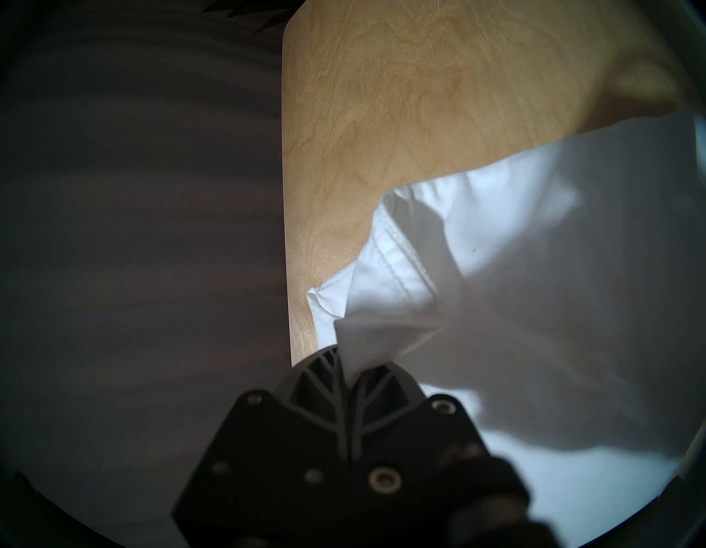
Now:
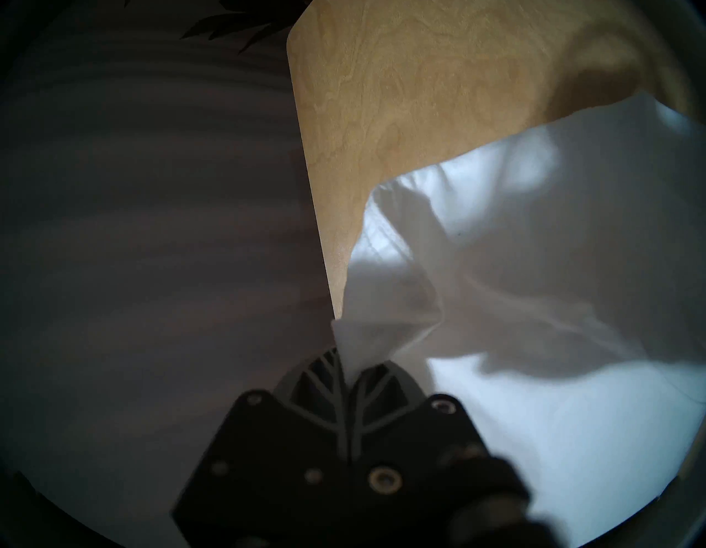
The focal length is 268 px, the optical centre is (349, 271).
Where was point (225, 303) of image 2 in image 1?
[203, 275]
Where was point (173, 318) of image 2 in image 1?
[150, 282]
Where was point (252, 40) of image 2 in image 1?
[268, 22]
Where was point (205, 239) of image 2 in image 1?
[192, 209]
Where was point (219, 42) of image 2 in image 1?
[237, 20]
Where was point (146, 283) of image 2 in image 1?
[129, 244]
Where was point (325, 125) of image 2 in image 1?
[300, 115]
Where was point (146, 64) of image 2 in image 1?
[162, 33]
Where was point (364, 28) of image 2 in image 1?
[344, 28]
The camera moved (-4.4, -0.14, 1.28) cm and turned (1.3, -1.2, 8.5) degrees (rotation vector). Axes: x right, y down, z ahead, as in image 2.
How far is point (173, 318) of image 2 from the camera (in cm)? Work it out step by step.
Same point in image 1: (150, 282)
Lens distortion: too large to triangulate
Estimated depth ≈ 61.1 cm
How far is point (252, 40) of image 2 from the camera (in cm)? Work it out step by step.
Same point in image 1: (268, 22)
Lens distortion: too large to triangulate
Estimated depth ≈ 63.6 cm
